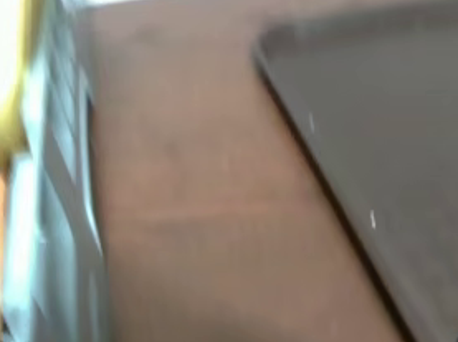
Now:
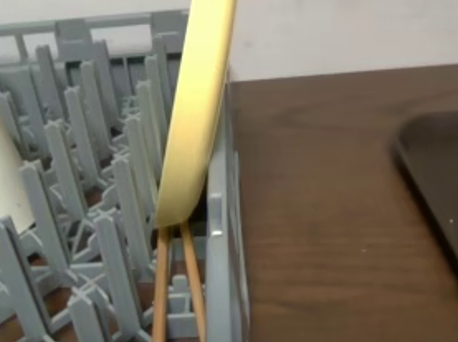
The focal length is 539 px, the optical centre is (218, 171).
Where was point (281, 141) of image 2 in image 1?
[140, 59]
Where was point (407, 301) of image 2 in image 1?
[269, 208]
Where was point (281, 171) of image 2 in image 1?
[140, 90]
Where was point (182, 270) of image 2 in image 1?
hidden
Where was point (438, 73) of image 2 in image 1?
out of view
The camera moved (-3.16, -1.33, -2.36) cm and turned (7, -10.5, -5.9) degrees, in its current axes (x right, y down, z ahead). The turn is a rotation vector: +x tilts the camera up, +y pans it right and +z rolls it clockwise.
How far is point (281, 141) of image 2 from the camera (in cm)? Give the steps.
Same point in image 1: (140, 59)
Lens distortion: small
Corrected for the turn = (140, 59) rotated by (-7, 10.5, 5.9) degrees = (248, 125)
Disparity in x = 248 − 281 = -33 px
Pixels from centre = 248 − 218 = 30 px
Depth = (focal length × move right − pixels from centre × move ahead) / disparity = (539 × (-3.16) − 30 × (-2.36)) / (-33) = (-1703.24 − (-70.8)) / (-33) = -1632.44 / (-33) = 49.5 cm
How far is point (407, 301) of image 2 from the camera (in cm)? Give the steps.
Same point in image 1: (269, 208)
Lens distortion: small
Corrected for the turn = (269, 208) rotated by (-7, 10.5, 5.9) degrees = (365, 288)
Disparity in x = 365 − 407 = -42 px
Pixels from centre = 365 − 218 = 147 px
Depth = (focal length × move right − pixels from centre × move ahead) / disparity = (539 × (-3.16) − 147 × (-2.36)) / (-42) = (-1703.24 − (-346.92)) / (-42) = -1356.32 / (-42) = 32.3 cm
